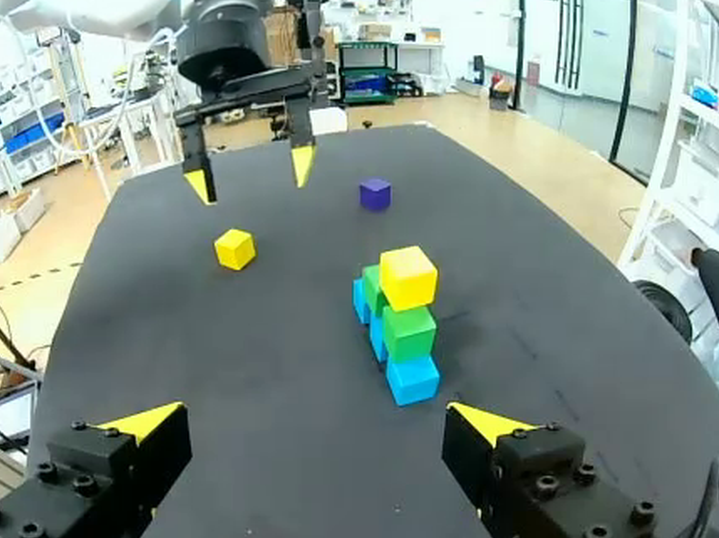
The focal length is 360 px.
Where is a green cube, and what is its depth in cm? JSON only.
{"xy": [409, 331], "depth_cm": 22.8}
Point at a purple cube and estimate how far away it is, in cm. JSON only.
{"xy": [376, 191], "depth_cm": 43.8}
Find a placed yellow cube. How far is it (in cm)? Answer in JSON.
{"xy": [235, 247], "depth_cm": 36.6}
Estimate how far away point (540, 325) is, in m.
0.294
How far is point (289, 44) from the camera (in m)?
3.026
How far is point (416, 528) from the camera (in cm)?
17.9
